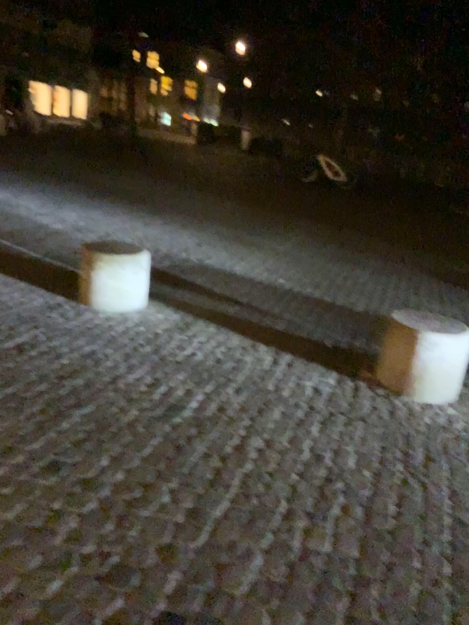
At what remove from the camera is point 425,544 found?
1.97 metres

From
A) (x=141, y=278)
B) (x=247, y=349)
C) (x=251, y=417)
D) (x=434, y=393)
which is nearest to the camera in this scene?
(x=251, y=417)

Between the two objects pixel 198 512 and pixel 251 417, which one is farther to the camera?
pixel 251 417

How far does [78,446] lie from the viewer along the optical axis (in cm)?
223

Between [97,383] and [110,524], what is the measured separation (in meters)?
1.07

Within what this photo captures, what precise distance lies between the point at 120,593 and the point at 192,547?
0.96 ft

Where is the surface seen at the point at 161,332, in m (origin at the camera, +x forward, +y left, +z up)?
(3.61, 0.50, -0.18)

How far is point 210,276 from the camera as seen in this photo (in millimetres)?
4988

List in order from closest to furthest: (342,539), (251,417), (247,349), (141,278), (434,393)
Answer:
(342,539) → (251,417) → (434,393) → (247,349) → (141,278)

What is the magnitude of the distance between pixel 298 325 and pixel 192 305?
85cm

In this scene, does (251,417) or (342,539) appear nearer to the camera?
(342,539)

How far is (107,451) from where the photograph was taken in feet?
7.30

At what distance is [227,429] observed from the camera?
2.55m

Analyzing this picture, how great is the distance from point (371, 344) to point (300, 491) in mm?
1886

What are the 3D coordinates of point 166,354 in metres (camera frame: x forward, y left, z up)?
(3.28, 0.42, -0.30)

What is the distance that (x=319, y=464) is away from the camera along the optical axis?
238 centimetres

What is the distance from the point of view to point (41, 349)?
308 cm

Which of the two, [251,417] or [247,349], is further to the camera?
[247,349]

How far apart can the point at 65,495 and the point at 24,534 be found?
22cm

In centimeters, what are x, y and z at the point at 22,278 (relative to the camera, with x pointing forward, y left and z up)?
(428, 172, 22)

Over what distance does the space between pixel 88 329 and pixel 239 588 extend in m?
2.20

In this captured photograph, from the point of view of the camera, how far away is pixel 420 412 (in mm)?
2980

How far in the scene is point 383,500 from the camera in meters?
2.18
